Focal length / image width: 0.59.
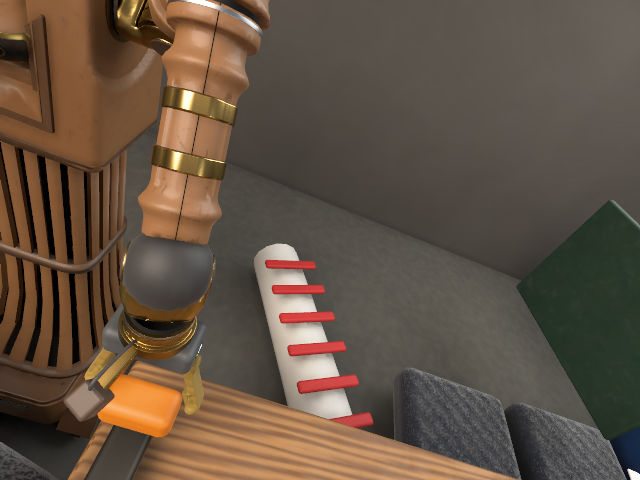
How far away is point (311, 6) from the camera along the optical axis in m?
1.76

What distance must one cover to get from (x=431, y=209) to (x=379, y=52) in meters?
0.96

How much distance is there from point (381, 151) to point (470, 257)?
3.185 feet

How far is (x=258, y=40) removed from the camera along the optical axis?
28.8cm

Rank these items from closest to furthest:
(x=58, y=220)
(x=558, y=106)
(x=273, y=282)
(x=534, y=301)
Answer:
(x=58, y=220)
(x=273, y=282)
(x=534, y=301)
(x=558, y=106)

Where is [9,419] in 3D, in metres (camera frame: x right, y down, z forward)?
(-0.851, 0.492, 1.052)

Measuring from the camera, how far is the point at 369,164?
2.21 meters

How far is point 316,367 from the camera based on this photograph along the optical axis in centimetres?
128.3

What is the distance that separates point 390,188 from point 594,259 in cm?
109.2

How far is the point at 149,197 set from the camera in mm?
285

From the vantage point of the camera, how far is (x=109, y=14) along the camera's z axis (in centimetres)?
53.7

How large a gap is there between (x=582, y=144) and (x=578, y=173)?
172 millimetres

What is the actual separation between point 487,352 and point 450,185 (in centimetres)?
93.5

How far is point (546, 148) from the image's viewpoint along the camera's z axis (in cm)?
202.6

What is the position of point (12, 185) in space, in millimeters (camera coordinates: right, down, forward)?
(-578, -102, 722)

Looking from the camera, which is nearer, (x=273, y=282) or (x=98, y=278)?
(x=98, y=278)

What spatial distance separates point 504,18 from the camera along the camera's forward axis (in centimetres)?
169.4

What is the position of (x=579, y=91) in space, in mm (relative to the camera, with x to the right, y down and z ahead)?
(1242, -711, 1838)

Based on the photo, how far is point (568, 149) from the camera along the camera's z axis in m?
2.02

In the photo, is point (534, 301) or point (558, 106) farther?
point (558, 106)

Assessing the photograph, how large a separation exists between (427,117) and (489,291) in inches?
44.58

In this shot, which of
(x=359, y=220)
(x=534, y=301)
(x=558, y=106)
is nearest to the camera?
(x=534, y=301)
